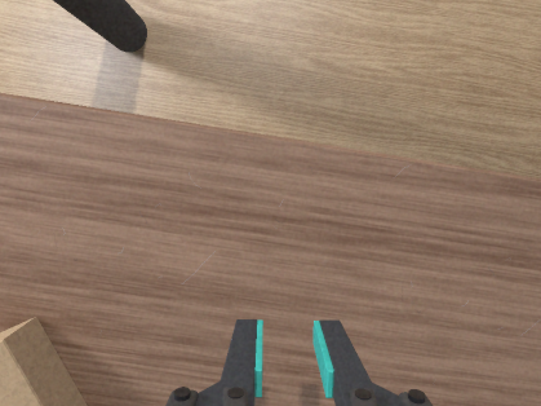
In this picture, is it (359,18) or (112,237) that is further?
(359,18)

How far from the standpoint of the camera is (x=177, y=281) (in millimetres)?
239

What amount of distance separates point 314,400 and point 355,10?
916 mm

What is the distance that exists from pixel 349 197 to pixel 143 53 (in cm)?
86.6

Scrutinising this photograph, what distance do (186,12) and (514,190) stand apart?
0.894 meters

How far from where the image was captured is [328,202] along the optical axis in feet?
0.770

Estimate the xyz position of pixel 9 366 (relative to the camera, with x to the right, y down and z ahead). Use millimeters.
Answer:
(-142, 89, 210)

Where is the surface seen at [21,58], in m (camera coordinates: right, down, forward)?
(-0.592, -0.341, 0.945)

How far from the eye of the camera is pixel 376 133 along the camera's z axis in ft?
3.204

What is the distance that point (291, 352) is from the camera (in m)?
0.245

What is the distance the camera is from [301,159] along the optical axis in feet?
0.759

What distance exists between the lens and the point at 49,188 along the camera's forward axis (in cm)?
23.1

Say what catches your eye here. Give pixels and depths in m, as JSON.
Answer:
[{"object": "box", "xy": [16, 402], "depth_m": 0.212}]

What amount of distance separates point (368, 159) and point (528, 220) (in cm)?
10.3

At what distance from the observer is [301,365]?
24.6cm

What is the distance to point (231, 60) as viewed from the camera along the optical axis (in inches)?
37.49
